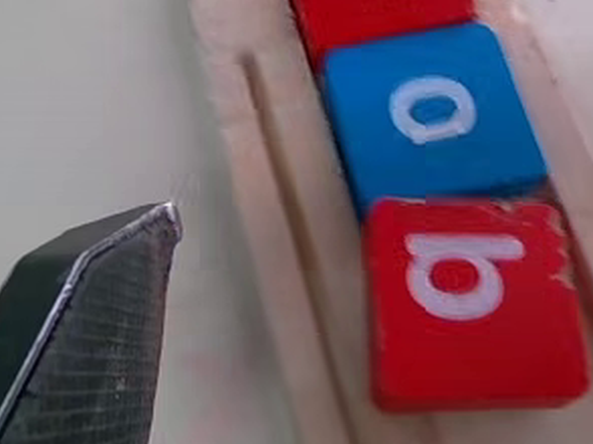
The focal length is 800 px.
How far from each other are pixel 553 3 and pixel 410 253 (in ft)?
0.230

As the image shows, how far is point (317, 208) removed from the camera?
5.20 inches

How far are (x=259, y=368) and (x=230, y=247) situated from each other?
0.021 metres

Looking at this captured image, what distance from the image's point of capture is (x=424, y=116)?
0.129 meters

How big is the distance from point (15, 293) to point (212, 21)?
0.089m

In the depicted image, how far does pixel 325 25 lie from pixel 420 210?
41 mm

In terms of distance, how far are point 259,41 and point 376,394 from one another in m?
0.068

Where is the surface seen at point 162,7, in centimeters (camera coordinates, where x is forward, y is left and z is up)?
(15.5, 2.6, 4.2)

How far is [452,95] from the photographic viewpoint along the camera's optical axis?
0.428 feet

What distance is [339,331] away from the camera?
0.124 m

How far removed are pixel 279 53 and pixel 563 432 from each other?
0.264 ft

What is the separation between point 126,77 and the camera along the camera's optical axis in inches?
5.85

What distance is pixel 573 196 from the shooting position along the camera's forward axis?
13.3 cm

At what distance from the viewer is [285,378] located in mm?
123

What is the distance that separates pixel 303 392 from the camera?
0.122m

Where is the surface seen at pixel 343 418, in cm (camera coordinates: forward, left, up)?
(12.0, -0.7, -2.9)

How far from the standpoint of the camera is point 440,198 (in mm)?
123

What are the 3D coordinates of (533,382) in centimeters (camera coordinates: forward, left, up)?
(10.9, -3.3, -2.2)
